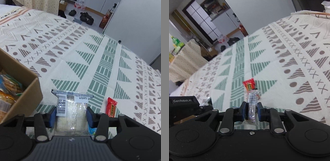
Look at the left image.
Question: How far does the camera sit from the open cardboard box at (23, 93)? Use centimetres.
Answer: 11.5 centimetres

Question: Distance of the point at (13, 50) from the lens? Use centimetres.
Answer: 26.3 centimetres

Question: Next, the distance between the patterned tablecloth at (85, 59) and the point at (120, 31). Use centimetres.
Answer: 123.7 centimetres

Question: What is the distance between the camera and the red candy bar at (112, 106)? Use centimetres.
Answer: 24.8 centimetres

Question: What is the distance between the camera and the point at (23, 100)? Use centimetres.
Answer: 11.8 centimetres

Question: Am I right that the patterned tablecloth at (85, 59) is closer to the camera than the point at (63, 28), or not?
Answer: yes

